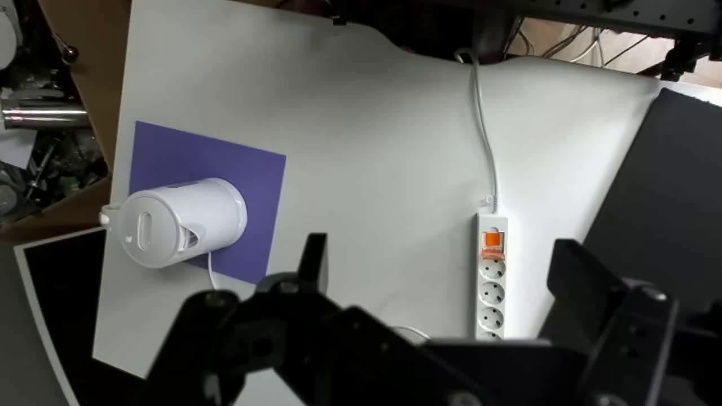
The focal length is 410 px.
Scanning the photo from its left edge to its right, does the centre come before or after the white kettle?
After
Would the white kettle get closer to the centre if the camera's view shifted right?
No
